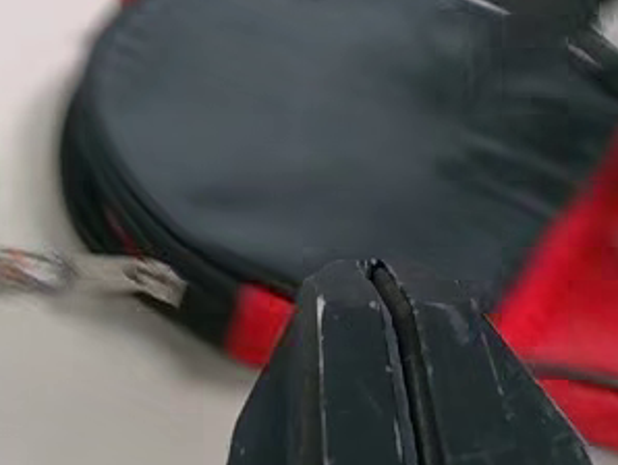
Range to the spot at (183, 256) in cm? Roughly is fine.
20
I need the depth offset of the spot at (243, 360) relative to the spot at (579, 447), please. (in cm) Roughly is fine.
14
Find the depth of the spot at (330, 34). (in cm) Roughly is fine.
27
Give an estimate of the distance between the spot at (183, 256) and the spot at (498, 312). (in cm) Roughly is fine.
8
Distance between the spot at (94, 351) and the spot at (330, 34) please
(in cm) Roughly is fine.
13
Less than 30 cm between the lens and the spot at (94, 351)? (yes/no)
yes
